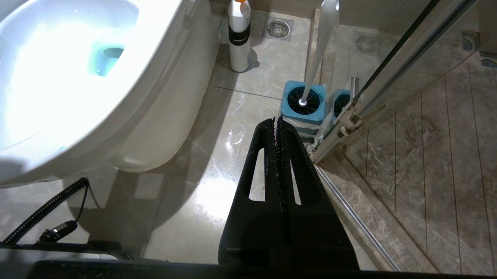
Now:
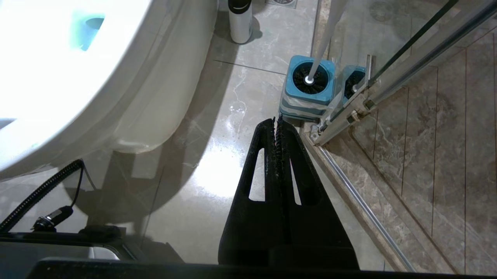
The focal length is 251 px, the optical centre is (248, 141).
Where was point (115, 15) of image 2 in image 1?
[135, 43]
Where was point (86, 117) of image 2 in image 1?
[105, 127]
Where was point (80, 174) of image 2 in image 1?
[84, 193]
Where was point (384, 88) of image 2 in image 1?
[366, 103]
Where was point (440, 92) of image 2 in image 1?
[424, 115]
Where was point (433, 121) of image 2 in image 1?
[420, 141]
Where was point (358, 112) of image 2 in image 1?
[347, 128]
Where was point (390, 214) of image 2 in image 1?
[384, 229]
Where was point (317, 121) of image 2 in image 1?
[312, 141]
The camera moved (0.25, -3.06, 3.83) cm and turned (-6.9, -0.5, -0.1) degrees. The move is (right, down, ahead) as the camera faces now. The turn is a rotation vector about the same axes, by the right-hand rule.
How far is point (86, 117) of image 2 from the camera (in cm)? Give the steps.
Match in image 1: (105, 127)
Lens distortion: small
Without the rotation = (105, 127) rotated by (6.9, 0.5, 0.1) degrees = (106, 96)
Disparity in y = 96 - 117 = -21 px
Pixels from centre = 96 - 141 = -45 px
Depth = (focal length * move down - pixels from centre * move ahead) / disparity = (251 * (-3.06) - (-45) * 3.83) / (-21) = (-768.06 - (-172.35)) / (-21) = -595.71 / (-21) = 28.4 cm
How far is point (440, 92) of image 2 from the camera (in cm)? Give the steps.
Match in image 1: (424, 115)
Lens distortion: small
Without the rotation = (424, 115) rotated by (6.9, 0.5, 0.1) degrees = (431, 84)
Disparity in x = 431 - 440 = -9 px, too small to triangulate
Depth ~ 71.5 cm
